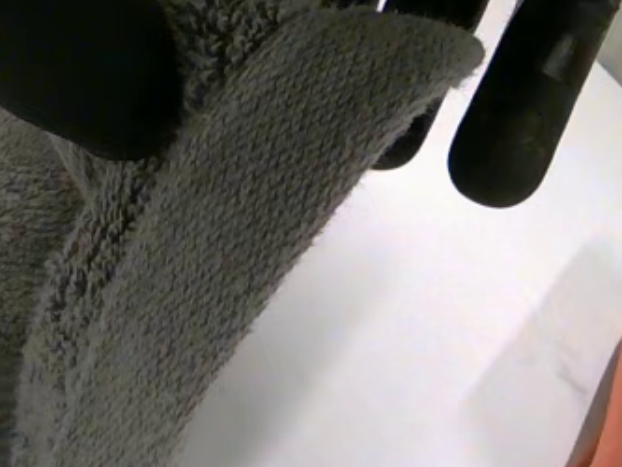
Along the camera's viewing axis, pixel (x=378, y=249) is 33.3 cm out.
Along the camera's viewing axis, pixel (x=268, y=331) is 27.4 cm out.
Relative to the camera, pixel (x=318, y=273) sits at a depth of 30.4 cm.
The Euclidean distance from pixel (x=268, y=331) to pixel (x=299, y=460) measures 4.7 cm.
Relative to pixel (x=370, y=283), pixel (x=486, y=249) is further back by 6.4 cm.
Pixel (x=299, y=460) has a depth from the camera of 25.1 cm.
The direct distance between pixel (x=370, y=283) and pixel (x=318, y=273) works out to 2.7 cm.
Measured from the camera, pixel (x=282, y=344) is 27.4 cm away.
